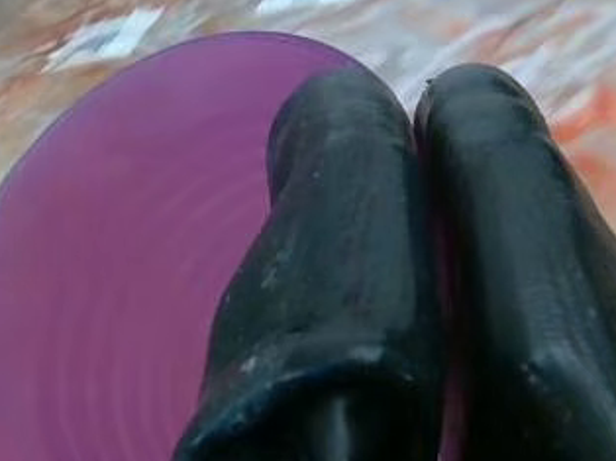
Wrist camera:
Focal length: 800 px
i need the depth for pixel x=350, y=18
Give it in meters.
0.61 meters or so.
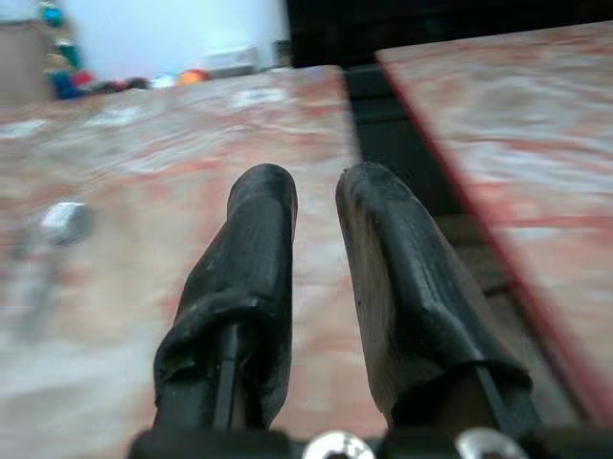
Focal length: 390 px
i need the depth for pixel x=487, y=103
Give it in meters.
0.51 meters or so.
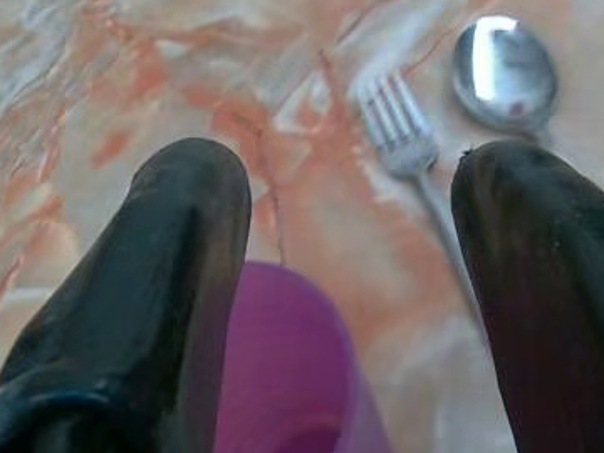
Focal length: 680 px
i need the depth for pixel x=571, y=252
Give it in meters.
0.07 meters or so.
